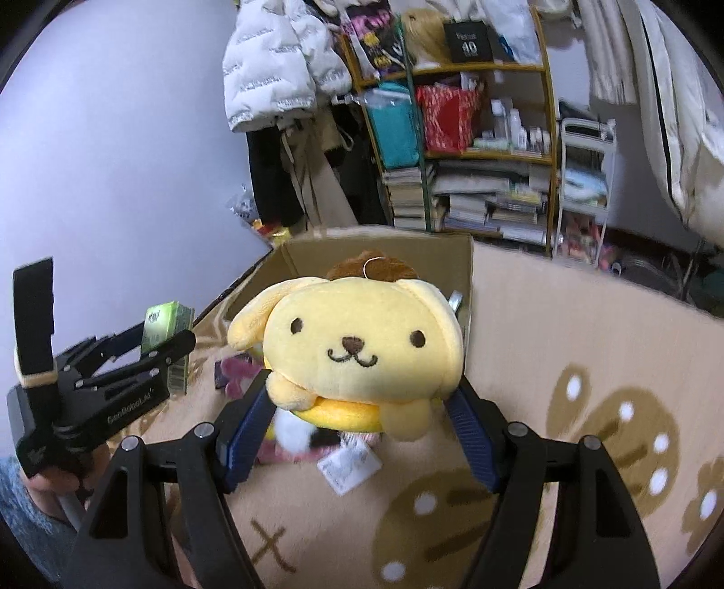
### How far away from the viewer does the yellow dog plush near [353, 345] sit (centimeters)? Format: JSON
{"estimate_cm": 9.9}

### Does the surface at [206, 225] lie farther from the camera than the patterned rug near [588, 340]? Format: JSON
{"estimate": true}

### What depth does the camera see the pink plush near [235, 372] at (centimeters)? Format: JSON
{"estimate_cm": 29.4}

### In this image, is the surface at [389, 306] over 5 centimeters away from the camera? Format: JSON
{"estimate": true}

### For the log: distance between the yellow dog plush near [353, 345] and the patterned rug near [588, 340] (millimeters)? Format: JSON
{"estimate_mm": 327}

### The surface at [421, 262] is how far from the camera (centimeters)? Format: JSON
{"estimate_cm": 31.0}

